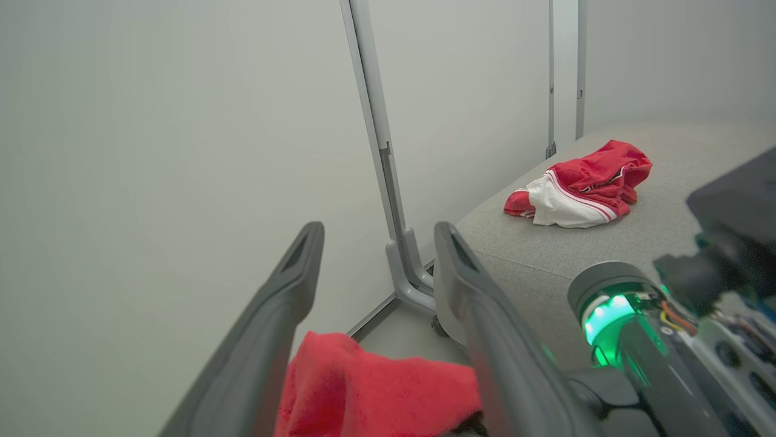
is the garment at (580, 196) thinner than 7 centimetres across no
